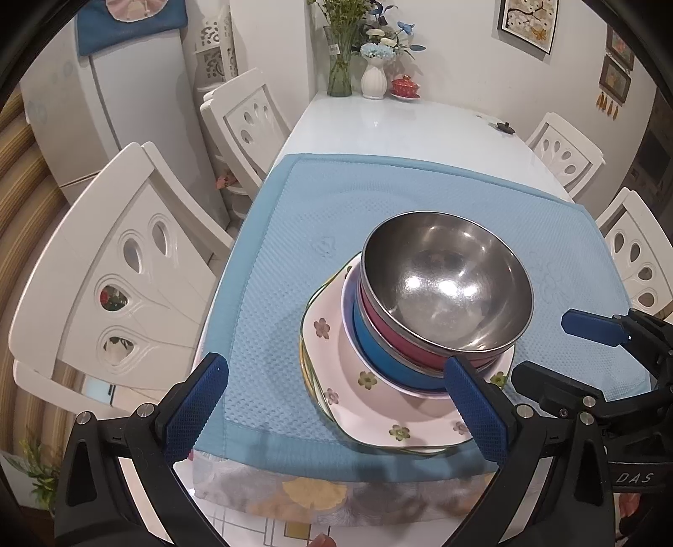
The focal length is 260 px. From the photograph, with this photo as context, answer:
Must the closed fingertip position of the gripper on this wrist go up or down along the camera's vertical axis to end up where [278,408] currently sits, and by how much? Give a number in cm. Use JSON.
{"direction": "down", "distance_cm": 7.2}

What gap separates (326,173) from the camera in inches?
14.99

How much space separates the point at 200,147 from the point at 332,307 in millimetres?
1138

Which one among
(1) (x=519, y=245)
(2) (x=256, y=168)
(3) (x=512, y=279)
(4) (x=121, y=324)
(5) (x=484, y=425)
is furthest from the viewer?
(2) (x=256, y=168)

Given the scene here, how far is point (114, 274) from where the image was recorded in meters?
0.224

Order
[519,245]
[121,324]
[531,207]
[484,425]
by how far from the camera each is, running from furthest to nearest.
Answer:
[531,207], [519,245], [121,324], [484,425]

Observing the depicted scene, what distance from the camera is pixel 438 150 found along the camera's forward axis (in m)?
0.464

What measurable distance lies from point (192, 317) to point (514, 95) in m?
1.244

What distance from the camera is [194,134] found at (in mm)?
869

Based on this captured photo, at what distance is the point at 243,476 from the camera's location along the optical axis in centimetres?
16.1

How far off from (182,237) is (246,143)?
0.274 m

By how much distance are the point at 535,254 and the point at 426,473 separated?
12.71 inches

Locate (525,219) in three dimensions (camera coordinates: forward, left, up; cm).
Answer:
(33.4, -32.3, 10.4)

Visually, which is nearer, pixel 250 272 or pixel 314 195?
pixel 250 272

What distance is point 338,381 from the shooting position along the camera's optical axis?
176 mm

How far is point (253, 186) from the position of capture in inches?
18.98

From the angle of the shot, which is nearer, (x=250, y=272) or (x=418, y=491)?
(x=418, y=491)

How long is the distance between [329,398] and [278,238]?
19.7cm

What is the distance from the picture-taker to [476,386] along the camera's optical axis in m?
0.074

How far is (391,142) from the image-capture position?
475 mm

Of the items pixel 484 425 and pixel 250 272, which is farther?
pixel 250 272

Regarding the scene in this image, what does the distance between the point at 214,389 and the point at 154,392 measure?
0.247 m

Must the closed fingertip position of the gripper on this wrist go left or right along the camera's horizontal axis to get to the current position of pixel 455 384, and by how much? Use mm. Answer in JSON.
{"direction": "right", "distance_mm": 50}

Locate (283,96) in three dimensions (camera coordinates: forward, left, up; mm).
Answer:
(655, 158, 592)

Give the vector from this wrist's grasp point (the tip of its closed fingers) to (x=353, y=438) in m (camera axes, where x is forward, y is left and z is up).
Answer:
(0.018, -0.014, -0.070)

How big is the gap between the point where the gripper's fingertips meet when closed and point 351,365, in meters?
0.066

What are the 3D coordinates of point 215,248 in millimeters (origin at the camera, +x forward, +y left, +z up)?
(413, 205, 59)
